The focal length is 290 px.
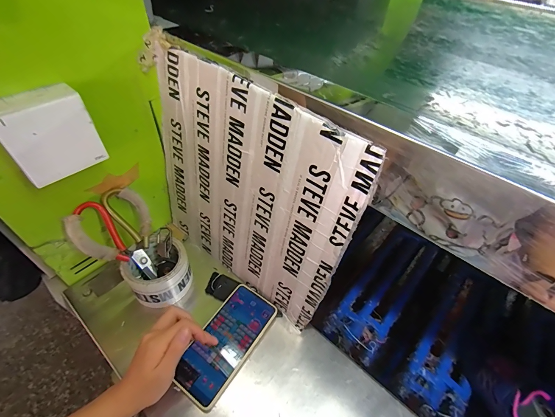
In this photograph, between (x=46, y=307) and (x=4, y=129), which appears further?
(x=46, y=307)

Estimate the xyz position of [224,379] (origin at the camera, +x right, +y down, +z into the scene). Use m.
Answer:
(-0.074, 0.237, 0.398)

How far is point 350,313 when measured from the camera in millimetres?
521

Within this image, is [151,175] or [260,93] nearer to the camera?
[260,93]

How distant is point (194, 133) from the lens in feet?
1.347

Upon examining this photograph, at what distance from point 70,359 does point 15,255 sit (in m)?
0.850

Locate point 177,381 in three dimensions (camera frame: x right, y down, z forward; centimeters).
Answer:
(-13.6, 23.7, 39.1)

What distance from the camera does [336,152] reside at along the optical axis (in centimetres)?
27.3

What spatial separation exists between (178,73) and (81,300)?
1.435 feet

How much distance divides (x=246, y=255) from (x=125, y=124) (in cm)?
26.5

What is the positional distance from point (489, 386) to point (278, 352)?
1.038 feet

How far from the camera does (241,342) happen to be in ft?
1.408

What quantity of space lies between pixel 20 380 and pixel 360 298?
4.081 ft

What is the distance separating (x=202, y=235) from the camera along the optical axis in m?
0.533

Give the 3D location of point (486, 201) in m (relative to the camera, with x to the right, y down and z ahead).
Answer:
(0.438, -0.014, 0.599)

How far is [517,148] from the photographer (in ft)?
0.805

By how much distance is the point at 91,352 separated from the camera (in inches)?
42.07

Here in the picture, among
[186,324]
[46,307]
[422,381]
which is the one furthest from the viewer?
[46,307]

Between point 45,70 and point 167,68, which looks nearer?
point 45,70

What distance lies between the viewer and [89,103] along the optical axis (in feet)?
1.218

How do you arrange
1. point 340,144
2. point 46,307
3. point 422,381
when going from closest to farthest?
1. point 340,144
2. point 422,381
3. point 46,307

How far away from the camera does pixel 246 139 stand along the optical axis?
34.9 centimetres

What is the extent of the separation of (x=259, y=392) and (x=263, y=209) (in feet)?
0.835
